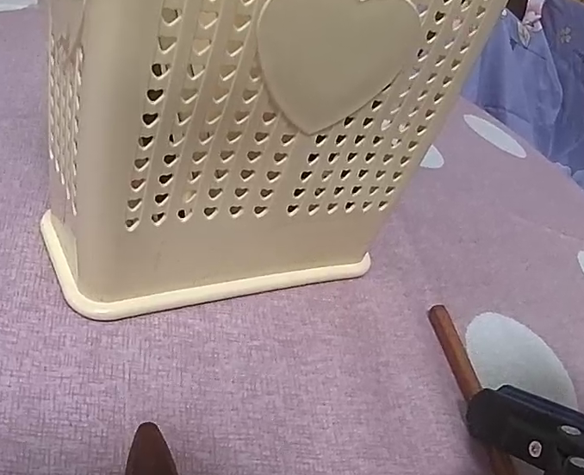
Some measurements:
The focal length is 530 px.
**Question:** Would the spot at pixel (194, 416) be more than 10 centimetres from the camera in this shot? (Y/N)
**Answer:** Y

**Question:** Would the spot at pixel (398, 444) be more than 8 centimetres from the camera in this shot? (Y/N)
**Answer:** Y

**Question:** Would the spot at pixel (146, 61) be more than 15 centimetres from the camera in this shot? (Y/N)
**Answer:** N

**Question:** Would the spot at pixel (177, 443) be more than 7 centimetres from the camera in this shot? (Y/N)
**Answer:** Y

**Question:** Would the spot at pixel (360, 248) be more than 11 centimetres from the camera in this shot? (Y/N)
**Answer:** Y

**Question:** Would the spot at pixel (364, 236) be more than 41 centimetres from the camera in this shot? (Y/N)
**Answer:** N

